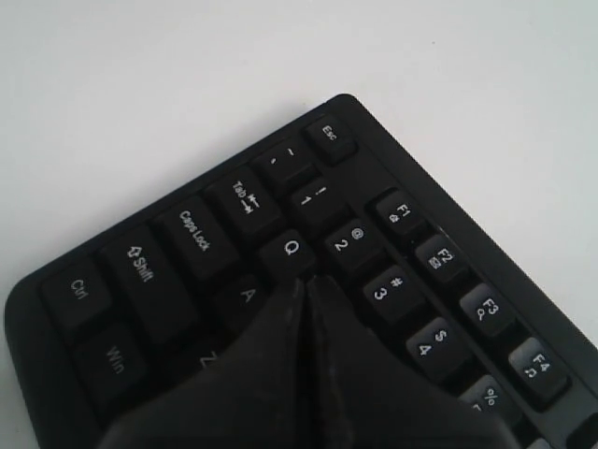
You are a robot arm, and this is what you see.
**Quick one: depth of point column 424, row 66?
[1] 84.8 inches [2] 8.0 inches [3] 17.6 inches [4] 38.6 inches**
[2]

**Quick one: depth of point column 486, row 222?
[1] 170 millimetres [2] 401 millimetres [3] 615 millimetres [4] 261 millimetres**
[1]

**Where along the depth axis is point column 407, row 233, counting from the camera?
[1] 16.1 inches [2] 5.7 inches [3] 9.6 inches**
[2]

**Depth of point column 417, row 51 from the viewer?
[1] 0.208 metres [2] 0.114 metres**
[1]

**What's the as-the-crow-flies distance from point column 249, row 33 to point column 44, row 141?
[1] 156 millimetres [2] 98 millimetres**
[2]

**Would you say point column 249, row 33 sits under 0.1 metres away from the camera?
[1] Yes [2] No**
[2]

